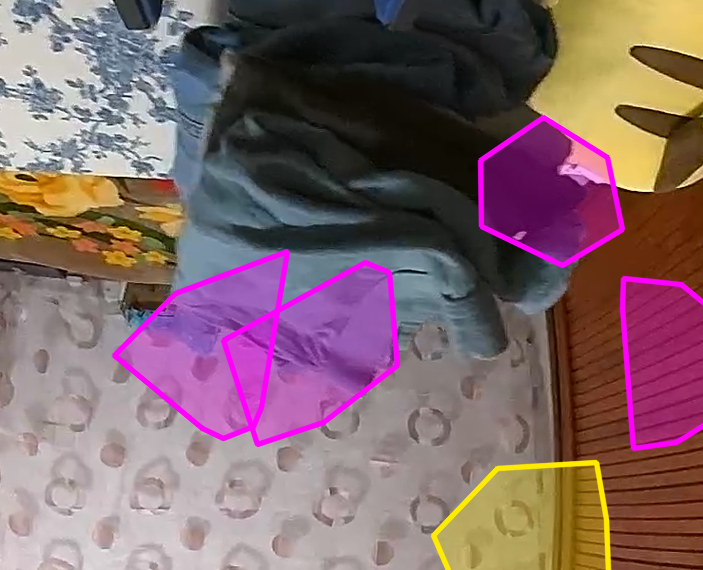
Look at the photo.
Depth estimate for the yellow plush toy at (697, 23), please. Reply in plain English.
It's 15 inches away.
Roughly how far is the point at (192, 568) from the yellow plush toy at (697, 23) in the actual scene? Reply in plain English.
About 80 inches.
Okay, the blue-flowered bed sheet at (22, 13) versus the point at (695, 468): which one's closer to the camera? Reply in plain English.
The blue-flowered bed sheet at (22, 13) is closer.
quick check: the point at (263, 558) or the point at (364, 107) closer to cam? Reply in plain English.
The point at (364, 107).
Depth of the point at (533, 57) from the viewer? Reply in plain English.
Somewhere near 8 inches.
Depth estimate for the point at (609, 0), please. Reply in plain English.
I'd say 16 inches.
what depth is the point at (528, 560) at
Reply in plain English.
It's roughly 76 inches from the lens.
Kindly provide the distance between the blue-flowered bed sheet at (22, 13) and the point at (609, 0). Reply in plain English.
Close to 17 inches.
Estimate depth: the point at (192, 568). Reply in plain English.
Around 72 inches.
